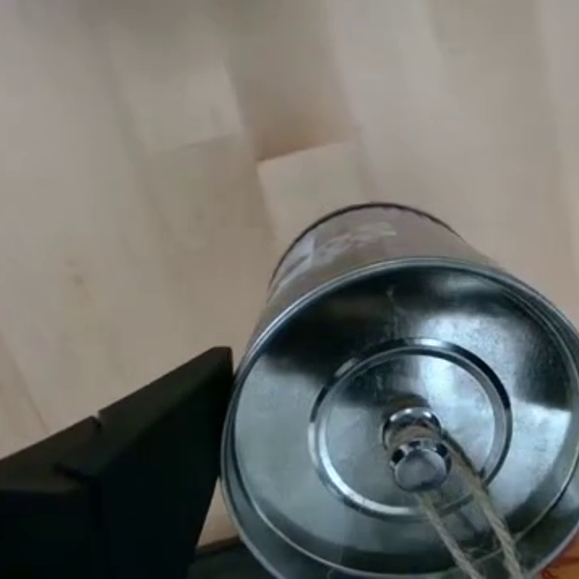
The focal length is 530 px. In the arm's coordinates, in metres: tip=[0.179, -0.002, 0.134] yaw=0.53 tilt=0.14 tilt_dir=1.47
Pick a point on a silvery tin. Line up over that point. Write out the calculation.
Silvery tin: at (409, 433)
Going straight down, the gripper lands at: (419, 377)
Offset right in the picture ≈ -0.004 m
Offset up in the picture ≈ -0.003 m
Picture right, in the arm's axes = (cos(yaw), sin(yaw)) = (cos(0.53), sin(0.53)) = (0.863, 0.506)
Picture up, in the arm's axes = (-sin(yaw), cos(yaw)) = (-0.506, 0.863)
Move = offset right · picture right + offset up · picture up = -0.004 · (0.863, 0.506) + (-0.003) · (-0.506, 0.863) = (-0.002, -0.005) m
Goal = tip + move = (0.179, -0.002) + (-0.002, -0.005) = (0.177, -0.007) m
Distance to move = √((-0.002)² + (-0.005)²) = 0.005 m
Lined up before moving (within 0.02 m)? 0.005 < 0.02, so yes
